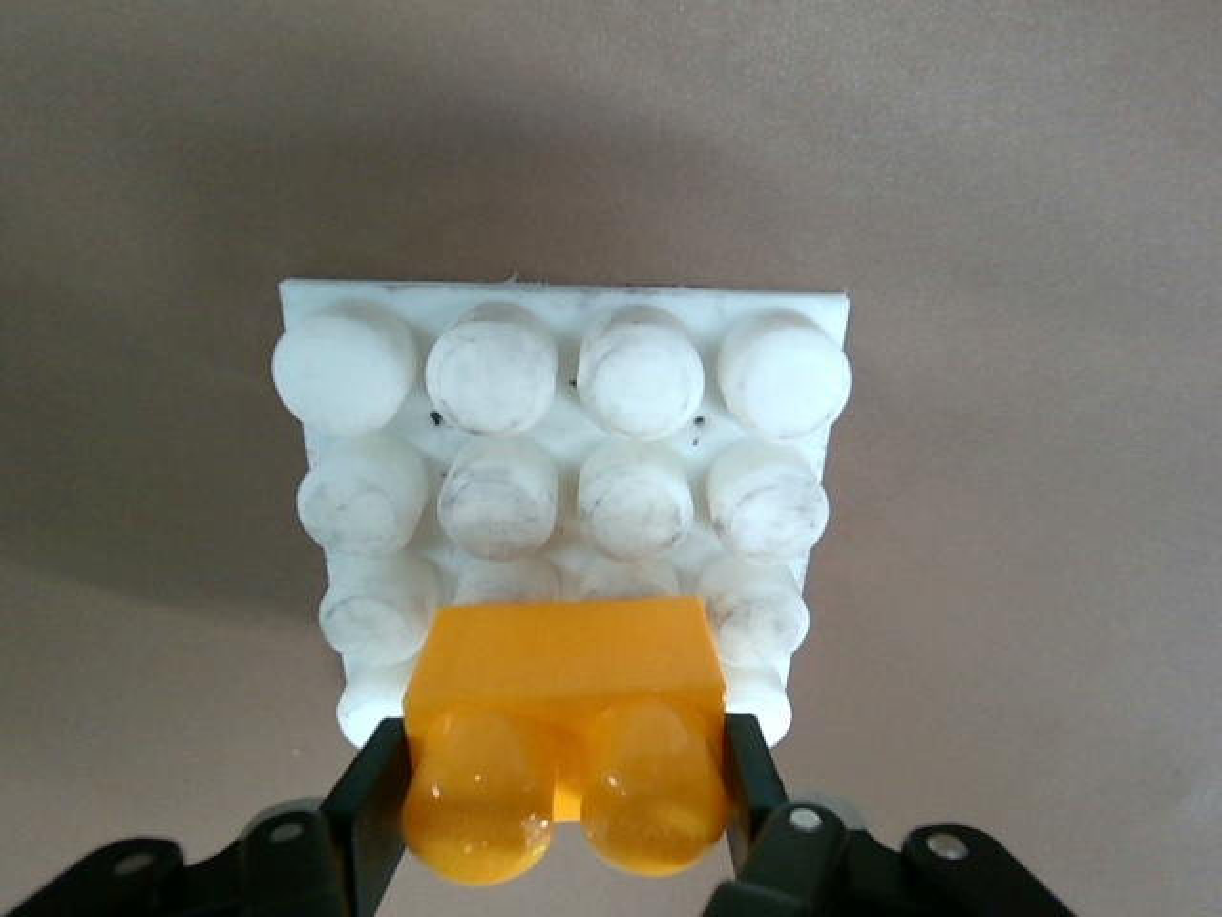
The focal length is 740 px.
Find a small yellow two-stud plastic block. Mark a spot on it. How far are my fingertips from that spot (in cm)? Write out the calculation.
Where the fingertips would meet: pixel (570, 746), depth ≈ 16.4 cm
Small yellow two-stud plastic block: pixel (558, 711), depth ≈ 14.3 cm
Ahead = object depth - fingertip depth = 14.3 - 16.4 = -2.1 cm
Right of the fingertips ≈ -0.1 cm
Down from the fingertips ≈ -1.5 cm
Total distance = sqrt(ahead^2 + right^2 + down^2) = sqrt((-2.1)^2 + (-0.1)^2 + (-1.5)^2) = 2.6 cm
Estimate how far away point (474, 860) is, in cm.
13.0
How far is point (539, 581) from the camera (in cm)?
18.3
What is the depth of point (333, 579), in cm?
20.0
